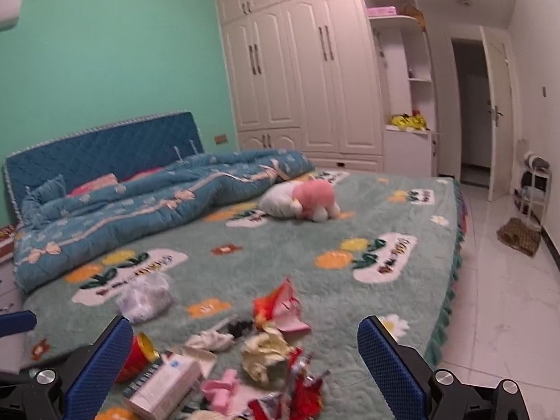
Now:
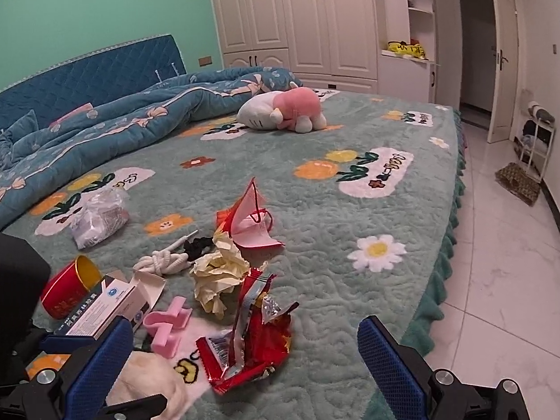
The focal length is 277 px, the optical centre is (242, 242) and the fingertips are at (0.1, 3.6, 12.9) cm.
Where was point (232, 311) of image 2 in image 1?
[275, 380]
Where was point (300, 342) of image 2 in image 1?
[328, 400]
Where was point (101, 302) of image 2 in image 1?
[165, 371]
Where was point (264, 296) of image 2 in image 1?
[305, 367]
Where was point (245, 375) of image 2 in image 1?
out of view
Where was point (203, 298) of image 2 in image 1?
[252, 370]
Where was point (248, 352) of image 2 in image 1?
[293, 408]
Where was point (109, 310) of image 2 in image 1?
[174, 379]
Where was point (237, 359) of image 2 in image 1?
[283, 414]
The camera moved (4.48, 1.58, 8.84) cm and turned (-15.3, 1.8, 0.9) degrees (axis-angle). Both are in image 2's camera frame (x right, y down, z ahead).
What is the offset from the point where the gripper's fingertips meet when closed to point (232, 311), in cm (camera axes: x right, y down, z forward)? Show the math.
Same point in image 1: (275, 380)
Lens distortion: too large to triangulate
Estimated depth ~ 29.5 cm
Right of the camera ~ -1.1 cm
Down from the camera ~ 7.6 cm
From the fingertips = (right, down, depth) - fingertips = (-1.1, 7.6, 29.5) - (0.1, 3.6, 12.9) = (-1.2, 4.0, 16.6) cm
Is that point where the fingertips would close? no
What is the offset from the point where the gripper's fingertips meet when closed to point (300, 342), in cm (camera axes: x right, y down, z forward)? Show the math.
Same point in image 1: (328, 400)
Lens distortion: too large to triangulate
Estimated depth ~ 24.4 cm
Right of the camera ~ 5.4 cm
Down from the camera ~ 9.4 cm
From the fingertips = (right, down, depth) - fingertips = (5.4, 9.4, 24.4) - (0.1, 3.6, 12.9) = (5.3, 5.8, 11.5) cm
Is that point where the fingertips would close? no
